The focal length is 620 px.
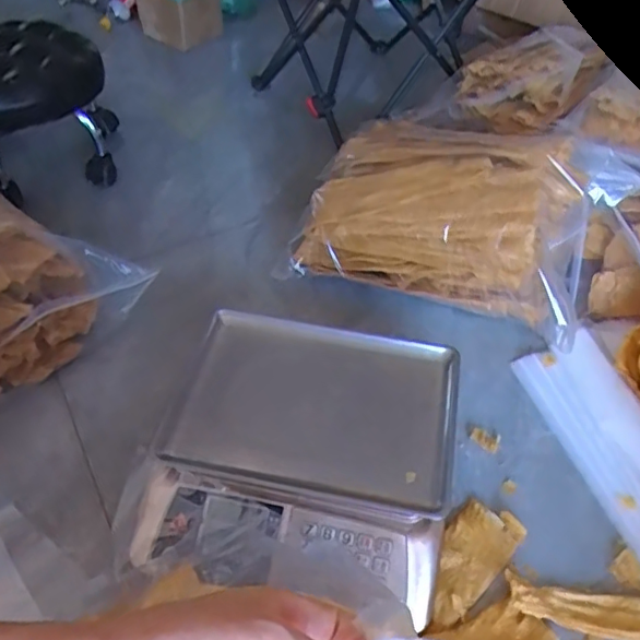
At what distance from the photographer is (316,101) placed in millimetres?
1127

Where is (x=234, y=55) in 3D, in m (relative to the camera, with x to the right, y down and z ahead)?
(-0.211, -0.651, 1.520)

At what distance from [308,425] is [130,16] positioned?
1137mm

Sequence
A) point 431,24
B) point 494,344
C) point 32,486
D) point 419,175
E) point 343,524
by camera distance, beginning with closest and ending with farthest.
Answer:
point 343,524, point 32,486, point 419,175, point 494,344, point 431,24

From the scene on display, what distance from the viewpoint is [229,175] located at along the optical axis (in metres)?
1.149

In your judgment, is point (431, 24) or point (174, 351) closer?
point (174, 351)

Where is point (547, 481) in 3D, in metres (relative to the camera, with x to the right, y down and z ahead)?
(0.288, 0.203, 0.781)

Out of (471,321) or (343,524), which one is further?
(471,321)

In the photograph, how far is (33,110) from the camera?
2.996 ft

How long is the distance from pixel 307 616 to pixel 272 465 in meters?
0.431

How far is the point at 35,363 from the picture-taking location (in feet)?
2.735

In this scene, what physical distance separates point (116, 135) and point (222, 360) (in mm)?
566

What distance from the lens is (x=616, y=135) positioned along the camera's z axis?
95.1 cm

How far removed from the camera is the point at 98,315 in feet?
2.782

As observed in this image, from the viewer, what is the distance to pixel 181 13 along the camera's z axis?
1261 millimetres

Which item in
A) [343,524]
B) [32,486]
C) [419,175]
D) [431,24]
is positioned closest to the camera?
[343,524]

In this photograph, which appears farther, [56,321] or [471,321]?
[471,321]

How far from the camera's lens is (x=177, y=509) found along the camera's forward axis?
0.673m

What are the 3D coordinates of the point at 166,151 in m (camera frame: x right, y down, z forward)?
(-0.269, -0.296, 1.085)

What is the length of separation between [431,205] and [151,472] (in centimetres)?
48.8

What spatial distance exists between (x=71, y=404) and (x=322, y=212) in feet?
1.469

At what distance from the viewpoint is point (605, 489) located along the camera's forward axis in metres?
0.767

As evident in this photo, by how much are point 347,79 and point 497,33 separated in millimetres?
446
